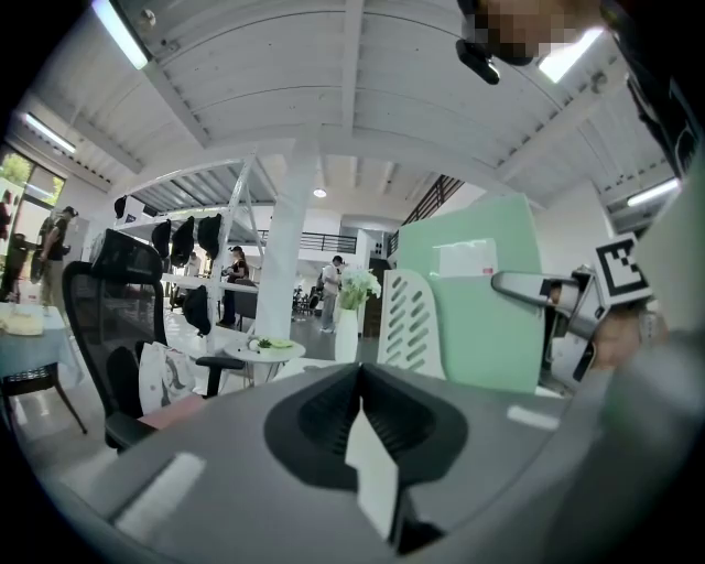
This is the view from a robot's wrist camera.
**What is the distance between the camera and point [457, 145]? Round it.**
Somewhere near 147 cm.

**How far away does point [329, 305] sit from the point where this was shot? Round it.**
Roughly 323 cm.

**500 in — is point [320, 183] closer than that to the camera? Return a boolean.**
true

